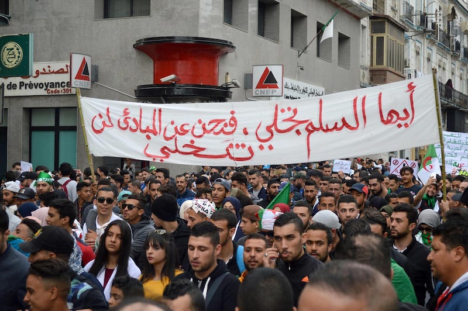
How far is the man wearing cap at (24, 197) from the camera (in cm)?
858.6
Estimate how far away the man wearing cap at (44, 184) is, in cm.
948.4
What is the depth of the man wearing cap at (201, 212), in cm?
665.6
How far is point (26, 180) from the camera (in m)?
11.191
